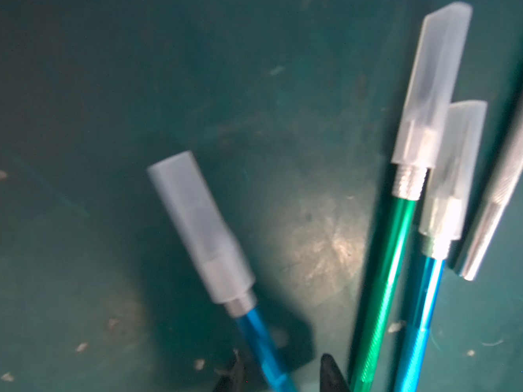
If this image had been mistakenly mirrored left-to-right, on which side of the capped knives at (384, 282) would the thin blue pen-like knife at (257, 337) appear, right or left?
Right.
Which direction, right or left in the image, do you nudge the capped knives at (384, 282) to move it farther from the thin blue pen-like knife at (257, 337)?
Right.
